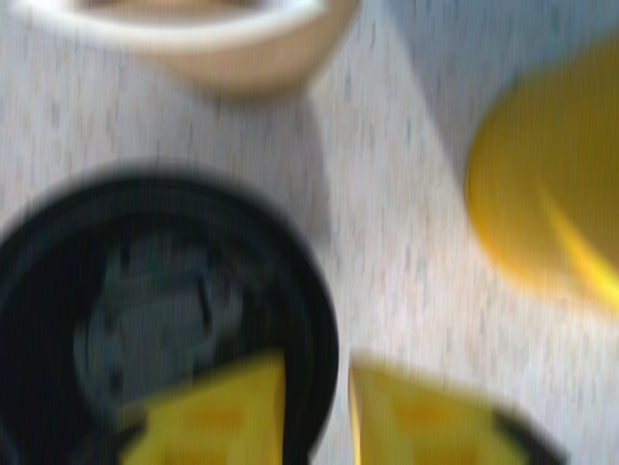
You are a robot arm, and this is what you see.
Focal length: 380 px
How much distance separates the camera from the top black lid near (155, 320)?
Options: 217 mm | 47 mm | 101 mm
101 mm
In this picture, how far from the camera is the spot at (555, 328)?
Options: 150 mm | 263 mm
150 mm
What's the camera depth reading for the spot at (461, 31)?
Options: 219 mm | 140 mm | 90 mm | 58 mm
140 mm
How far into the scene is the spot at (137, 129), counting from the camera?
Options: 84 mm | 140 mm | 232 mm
140 mm
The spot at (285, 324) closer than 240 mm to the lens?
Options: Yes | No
Yes
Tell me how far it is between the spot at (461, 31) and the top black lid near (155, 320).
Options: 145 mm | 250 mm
145 mm
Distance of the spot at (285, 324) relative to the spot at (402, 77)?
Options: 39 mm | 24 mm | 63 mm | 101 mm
101 mm
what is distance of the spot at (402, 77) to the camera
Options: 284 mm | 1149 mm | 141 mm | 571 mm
141 mm
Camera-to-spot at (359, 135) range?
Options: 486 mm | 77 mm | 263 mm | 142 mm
142 mm
